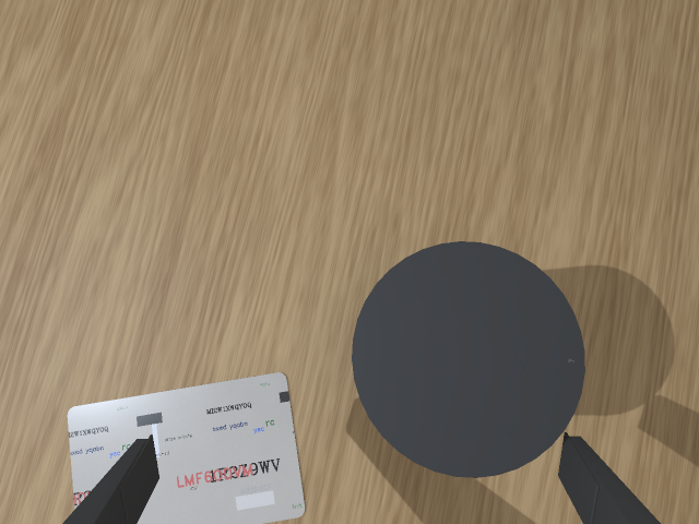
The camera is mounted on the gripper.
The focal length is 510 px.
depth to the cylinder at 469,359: 11.2 cm
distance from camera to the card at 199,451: 19.5 cm
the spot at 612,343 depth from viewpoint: 19.9 cm
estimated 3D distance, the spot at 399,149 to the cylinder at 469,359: 12.2 cm
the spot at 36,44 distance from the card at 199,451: 18.7 cm
